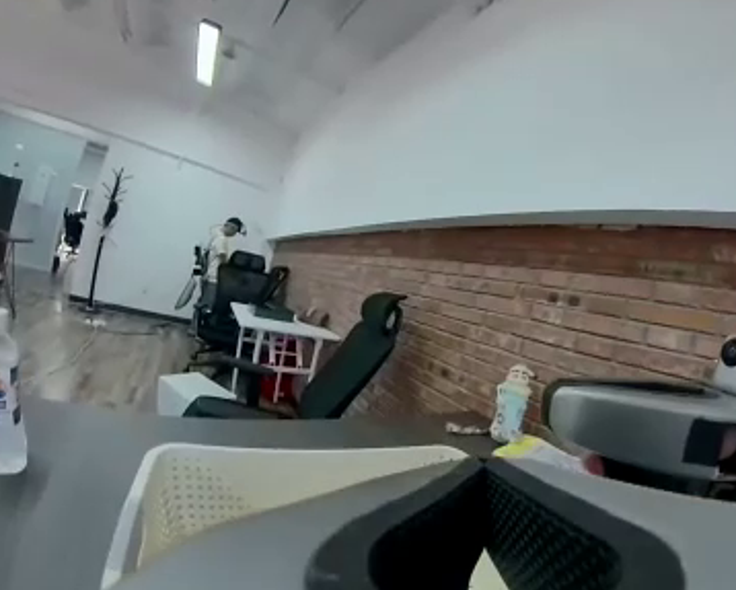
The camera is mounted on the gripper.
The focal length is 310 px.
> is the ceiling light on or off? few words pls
switched on
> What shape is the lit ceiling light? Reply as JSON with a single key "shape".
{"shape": "rectangular"}
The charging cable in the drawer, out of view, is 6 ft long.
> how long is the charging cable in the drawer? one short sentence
The charging cable is 6 ft long.
> Quick check: how far is the surface at 403,327 from the surface at 541,101, in metres?
1.114 metres
> How far do you reckon the brick wall near 642,297 is from the box near 229,484, in metres?
0.904 metres
> Who's closer to the camera, the brick wall near 642,297 or the box near 229,484?
the box
> distance from camera to the surface at 403,327, in metres?
1.482 metres
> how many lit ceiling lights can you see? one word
One
